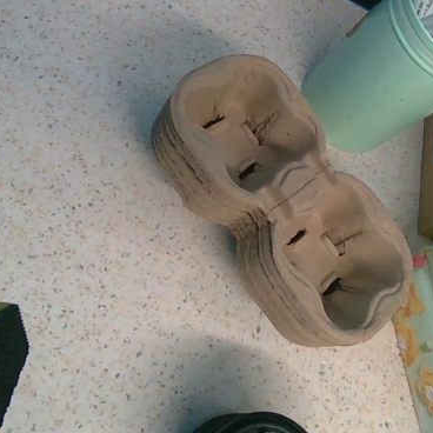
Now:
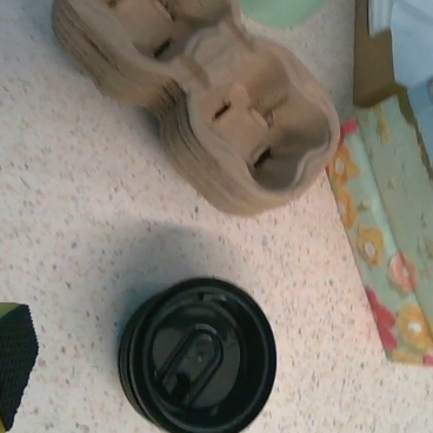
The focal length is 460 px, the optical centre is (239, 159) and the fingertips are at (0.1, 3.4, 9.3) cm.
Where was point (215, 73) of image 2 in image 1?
[299, 205]
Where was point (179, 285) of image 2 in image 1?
[242, 416]
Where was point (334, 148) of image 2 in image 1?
[406, 289]
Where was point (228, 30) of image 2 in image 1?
[314, 163]
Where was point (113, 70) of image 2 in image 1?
[204, 191]
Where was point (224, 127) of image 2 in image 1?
[298, 253]
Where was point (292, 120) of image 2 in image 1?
[365, 254]
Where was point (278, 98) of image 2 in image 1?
[352, 230]
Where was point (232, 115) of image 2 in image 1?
[306, 242]
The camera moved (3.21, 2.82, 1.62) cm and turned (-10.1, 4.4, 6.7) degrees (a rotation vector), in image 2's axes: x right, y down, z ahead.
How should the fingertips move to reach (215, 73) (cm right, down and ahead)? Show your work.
Same point in image 1: (299, 205)
Lens distortion: small
Corrected for the turn = (299, 205) rotated by (10.1, -4.4, -6.7) degrees = (263, 119)
Parallax in x = 263 - 215 = 48 px
Pixels from centre = 263 - 239 = 24 px
Depth = (focal length * move right - pixels from centre * move ahead) / parallax = (460 * 3.21 - 24 * 1.62) / 48 = (1476.6 - 38.88) / 48 = 1437.72 / 48 = 30.0 cm
Right of the camera = (x - centre x) * depth / focal length = (215 - 239) * 30.0 / 460 = -1.6 cm
Down from the camera = (y - centre y) * depth / focal length = (73 - 159) * 30.0 / 460 = -5.6 cm
From the fingertips = (right, down, depth) - fingertips = (-1.6, -5.6, 30.0) - (0.1, 3.4, 9.3) = (-1.7, -9.0, 20.7) cm
Is that point where the fingertips would close? no
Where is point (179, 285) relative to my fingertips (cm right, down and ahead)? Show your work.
Same point in image 1: (242, 416)
Lens distortion: small
Corrected for the turn = (242, 416) rotated by (10.1, -4.4, -6.7) degrees = (231, 318)
Parallax in x = 231 - 179 = 52 px
Pixels from centre = 231 - 239 = -8 px
Depth = (focal length * move right - pixels from centre * move ahead) / parallax = (460 * 3.21 - (-8) * 1.62) / 52 = (1476.6 - (-12.96)) / 52 = 1489.56 / 52 = 28.6 cm
Right of the camera = (x - centre x) * depth / focal length = (179 - 239) * 28.6 / 460 = -3.7 cm
Down from the camera = (y - centre y) * depth / focal length = (285 - 159) * 28.6 / 460 = 7.8 cm
From the fingertips = (right, down, depth) - fingertips = (-3.7, 7.8, 28.6) - (0.1, 3.4, 9.3) = (-3.8, 4.4, 19.3) cm
Is that point where the fingertips would close? no
